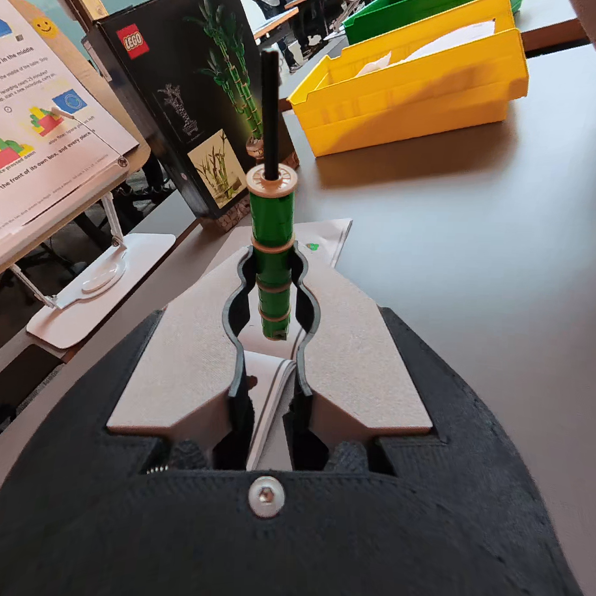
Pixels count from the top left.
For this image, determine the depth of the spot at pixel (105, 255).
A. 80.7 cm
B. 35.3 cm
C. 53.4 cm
C
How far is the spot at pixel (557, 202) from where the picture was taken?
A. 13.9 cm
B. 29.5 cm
B
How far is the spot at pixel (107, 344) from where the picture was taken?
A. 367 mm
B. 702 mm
A
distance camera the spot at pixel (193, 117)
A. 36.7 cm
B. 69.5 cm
A
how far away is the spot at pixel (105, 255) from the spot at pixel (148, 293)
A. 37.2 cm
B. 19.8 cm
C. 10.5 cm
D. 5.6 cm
B
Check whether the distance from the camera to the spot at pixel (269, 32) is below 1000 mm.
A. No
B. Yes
A
